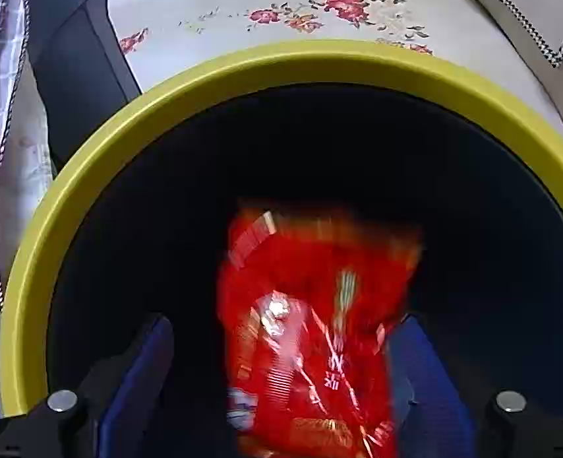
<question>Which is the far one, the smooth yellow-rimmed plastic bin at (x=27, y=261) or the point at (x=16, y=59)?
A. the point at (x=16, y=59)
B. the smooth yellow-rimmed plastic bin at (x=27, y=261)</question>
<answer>A. the point at (x=16, y=59)</answer>
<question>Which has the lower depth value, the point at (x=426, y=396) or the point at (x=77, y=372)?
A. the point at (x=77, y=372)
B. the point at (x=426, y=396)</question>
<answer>B. the point at (x=426, y=396)</answer>
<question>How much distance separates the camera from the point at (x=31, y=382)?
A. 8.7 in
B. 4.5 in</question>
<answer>B. 4.5 in</answer>
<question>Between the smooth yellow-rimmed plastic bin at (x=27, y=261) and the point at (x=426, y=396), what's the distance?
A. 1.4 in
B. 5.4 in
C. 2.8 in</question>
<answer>B. 5.4 in</answer>
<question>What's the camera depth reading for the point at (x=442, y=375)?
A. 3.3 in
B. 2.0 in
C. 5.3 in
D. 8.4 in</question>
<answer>A. 3.3 in</answer>
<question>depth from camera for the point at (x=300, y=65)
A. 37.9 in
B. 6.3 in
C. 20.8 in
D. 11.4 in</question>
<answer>B. 6.3 in</answer>
